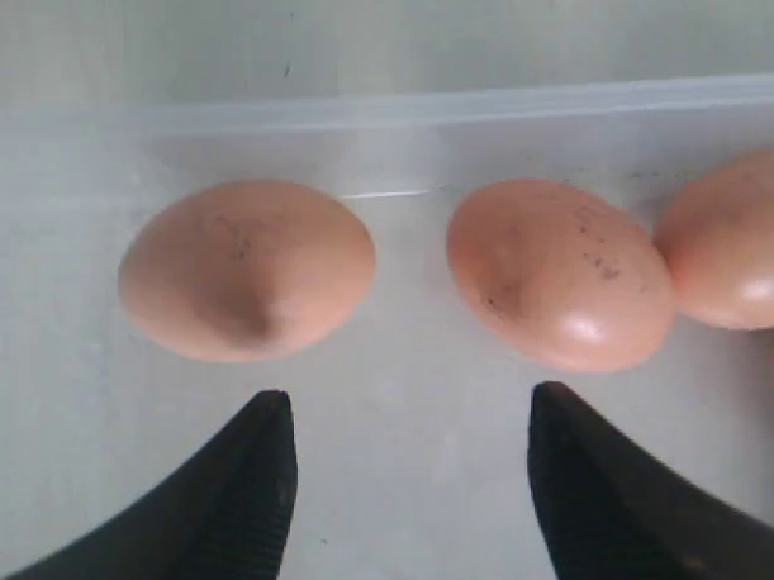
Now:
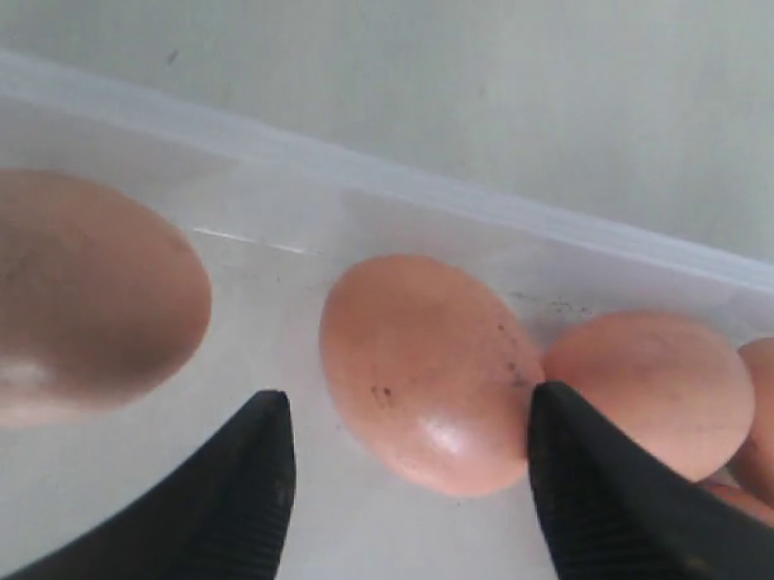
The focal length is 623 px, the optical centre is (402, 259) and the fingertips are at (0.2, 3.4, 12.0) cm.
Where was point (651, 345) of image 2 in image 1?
[745, 187]
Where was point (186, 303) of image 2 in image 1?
[356, 251]
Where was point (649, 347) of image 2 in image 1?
[743, 191]
